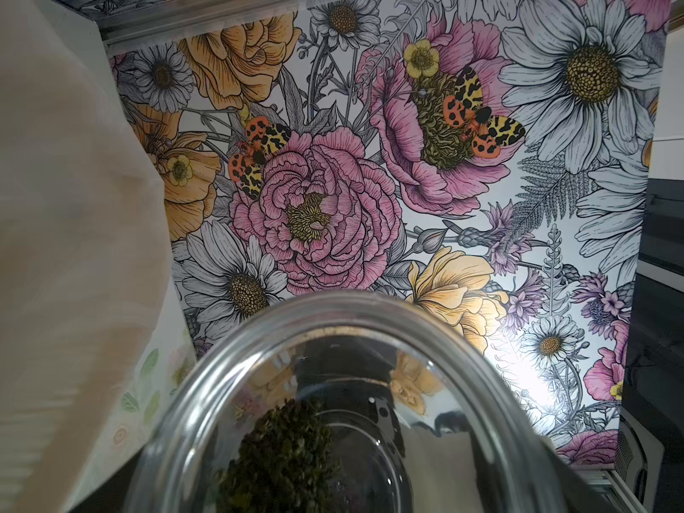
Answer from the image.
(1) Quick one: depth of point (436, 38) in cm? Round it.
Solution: 49
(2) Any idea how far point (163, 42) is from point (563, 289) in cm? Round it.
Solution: 91
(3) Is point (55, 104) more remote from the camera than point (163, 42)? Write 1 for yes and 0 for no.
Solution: 0
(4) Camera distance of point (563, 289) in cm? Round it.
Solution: 59
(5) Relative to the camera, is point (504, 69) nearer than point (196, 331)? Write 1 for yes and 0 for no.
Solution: 1
